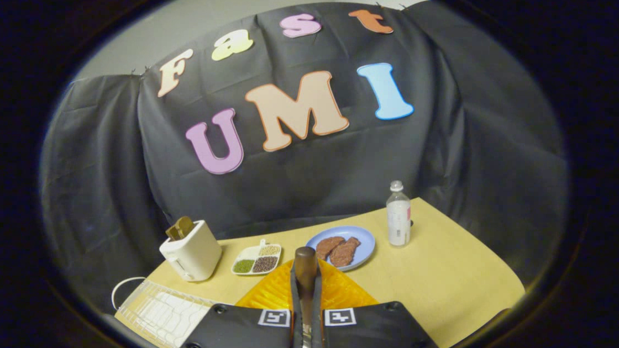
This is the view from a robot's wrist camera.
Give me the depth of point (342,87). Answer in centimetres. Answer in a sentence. It's 65 centimetres away.
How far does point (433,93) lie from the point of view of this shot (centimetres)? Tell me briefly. Somewhere near 58 centimetres.
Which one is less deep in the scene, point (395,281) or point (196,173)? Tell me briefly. Going with point (395,281).
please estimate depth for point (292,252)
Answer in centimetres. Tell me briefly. Looks like 51 centimetres.
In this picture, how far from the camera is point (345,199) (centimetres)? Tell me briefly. About 72 centimetres from the camera.
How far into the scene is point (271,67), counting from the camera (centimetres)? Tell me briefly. Roughly 65 centimetres.
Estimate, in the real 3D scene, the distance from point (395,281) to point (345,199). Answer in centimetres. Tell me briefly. Looks like 46 centimetres.
